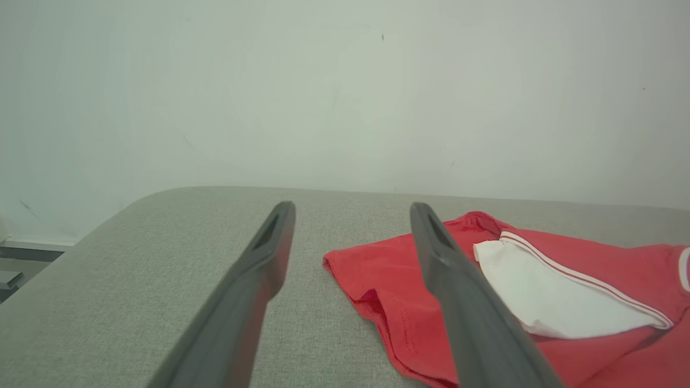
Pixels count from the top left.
Pixel <369, 81> lies at roughly 22 inches from the camera.
From the camera's viewpoint, the closer of pixel <119, 35> and pixel <554, 298> is pixel <554, 298>.
Pixel <584, 26> is at a depth of 20 inches.
Straight-line distance, pixel <238, 330> to pixel <584, 26>: 29 inches.
Measured from the camera, the farther of pixel <85, 12> and pixel <238, 330> is pixel <85, 12>.
Judging by eye, pixel <19, 237> is 28 inches from the camera.
